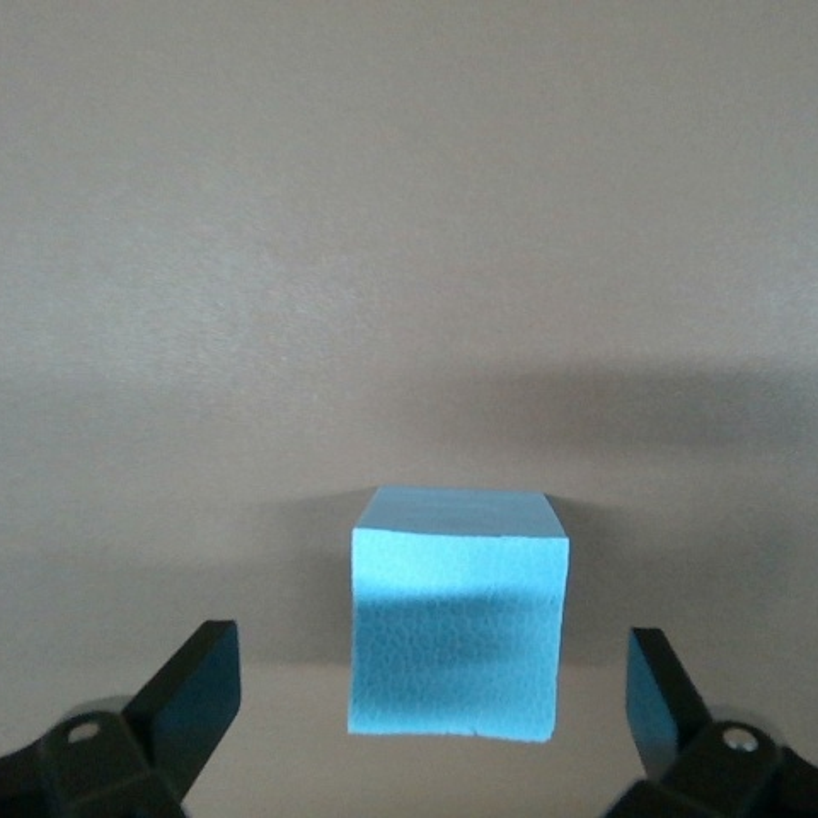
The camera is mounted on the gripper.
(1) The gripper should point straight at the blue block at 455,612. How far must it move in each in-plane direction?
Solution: right by 0.5 centimeters / up by 1.0 centimeters
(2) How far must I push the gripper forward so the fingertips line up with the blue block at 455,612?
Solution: 1.0 centimeters
